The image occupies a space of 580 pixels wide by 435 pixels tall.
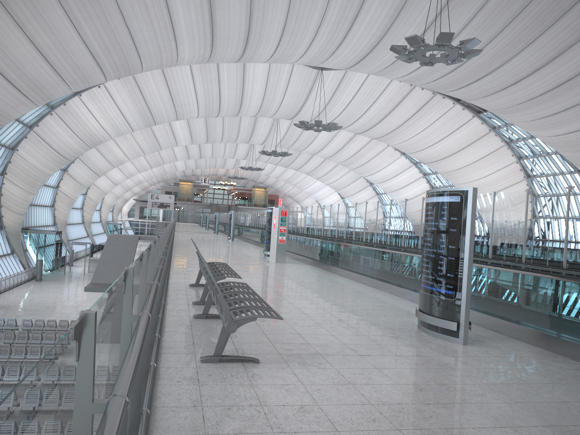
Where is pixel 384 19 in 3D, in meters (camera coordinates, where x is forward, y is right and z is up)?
(27.05, 5.08, 10.66)

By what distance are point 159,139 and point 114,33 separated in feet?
122

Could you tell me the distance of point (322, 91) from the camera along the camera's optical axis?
44.2 meters

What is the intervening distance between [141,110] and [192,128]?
59.0 ft

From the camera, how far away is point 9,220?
140 ft

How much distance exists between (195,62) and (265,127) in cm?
3112

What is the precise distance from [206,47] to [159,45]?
2.76m

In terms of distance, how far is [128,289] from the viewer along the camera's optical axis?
6.59 ft

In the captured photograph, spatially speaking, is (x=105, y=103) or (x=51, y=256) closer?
(x=105, y=103)

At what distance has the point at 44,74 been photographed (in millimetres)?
25445

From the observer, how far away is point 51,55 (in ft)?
80.3

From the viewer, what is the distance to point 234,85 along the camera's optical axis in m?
42.6

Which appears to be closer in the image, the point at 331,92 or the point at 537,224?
the point at 537,224

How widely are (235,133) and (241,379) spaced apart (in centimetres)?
6093

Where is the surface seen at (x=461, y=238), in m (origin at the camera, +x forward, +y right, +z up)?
(6.05, 2.07, -0.25)

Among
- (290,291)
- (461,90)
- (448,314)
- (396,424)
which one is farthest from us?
(461,90)

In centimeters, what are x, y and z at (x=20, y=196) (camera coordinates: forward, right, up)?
(4264, -2291, 176)

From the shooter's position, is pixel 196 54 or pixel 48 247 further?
pixel 48 247

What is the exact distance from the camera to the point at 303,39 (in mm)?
28761

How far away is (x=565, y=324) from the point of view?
5.89 meters

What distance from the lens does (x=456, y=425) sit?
3.42 meters

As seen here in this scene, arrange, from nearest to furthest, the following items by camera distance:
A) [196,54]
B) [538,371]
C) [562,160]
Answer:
[538,371] < [196,54] < [562,160]

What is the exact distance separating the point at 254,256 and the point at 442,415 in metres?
15.6
